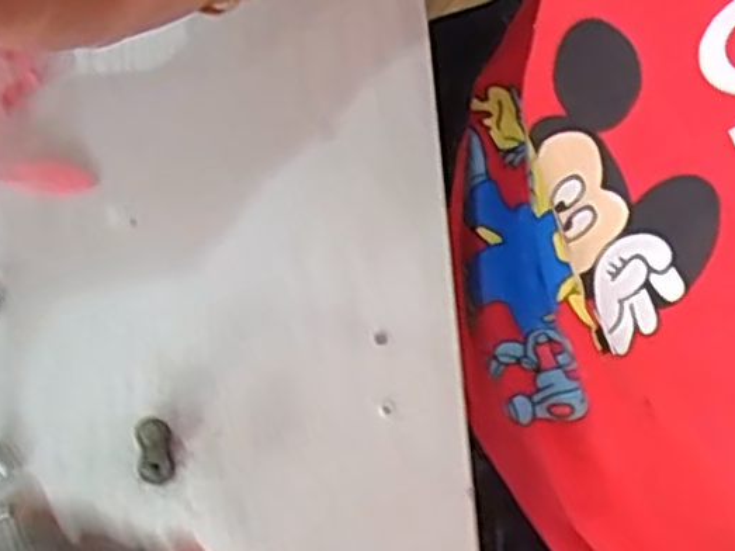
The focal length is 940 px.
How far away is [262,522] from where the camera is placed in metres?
0.331

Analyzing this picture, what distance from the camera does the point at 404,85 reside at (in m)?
0.373

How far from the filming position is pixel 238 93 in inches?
14.70

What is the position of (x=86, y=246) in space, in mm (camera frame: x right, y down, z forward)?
(-109, -11, 360)

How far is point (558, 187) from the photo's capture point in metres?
0.303

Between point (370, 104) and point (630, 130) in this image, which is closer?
point (630, 130)

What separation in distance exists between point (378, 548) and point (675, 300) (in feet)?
0.448

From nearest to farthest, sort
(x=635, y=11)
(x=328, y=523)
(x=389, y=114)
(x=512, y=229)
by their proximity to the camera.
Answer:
(x=635, y=11), (x=328, y=523), (x=389, y=114), (x=512, y=229)

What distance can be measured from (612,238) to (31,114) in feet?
0.745

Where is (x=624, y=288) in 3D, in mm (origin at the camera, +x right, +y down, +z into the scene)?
(77, 4, 282)

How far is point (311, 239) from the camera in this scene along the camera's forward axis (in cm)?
35.8

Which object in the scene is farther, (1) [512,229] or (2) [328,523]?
(1) [512,229]

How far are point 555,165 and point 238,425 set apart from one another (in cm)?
14.6

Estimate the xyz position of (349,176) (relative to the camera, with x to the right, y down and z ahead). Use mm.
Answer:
(-7, -39, 365)

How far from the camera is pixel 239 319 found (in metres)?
0.349

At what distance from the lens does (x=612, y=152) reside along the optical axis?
28.0 cm

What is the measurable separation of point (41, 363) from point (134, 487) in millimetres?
60

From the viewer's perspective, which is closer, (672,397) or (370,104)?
(672,397)

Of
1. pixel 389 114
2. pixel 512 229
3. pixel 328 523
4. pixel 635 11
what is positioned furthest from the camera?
pixel 512 229

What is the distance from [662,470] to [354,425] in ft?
0.361

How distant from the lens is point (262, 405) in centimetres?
34.5

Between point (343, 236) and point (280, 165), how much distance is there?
39 mm

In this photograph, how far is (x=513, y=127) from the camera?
423 mm
